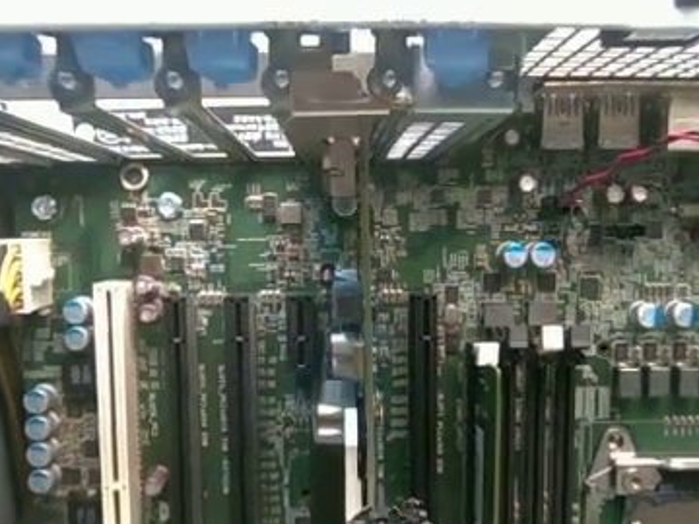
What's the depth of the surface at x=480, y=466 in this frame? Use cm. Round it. Around 25 cm.
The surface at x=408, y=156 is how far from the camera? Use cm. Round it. Around 24 cm.
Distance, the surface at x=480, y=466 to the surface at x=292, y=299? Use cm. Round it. Around 8 cm.
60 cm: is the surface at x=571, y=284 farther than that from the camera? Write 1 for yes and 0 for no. 0
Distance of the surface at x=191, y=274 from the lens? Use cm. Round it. Around 26 cm.
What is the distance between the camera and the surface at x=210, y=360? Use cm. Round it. Around 26 cm.
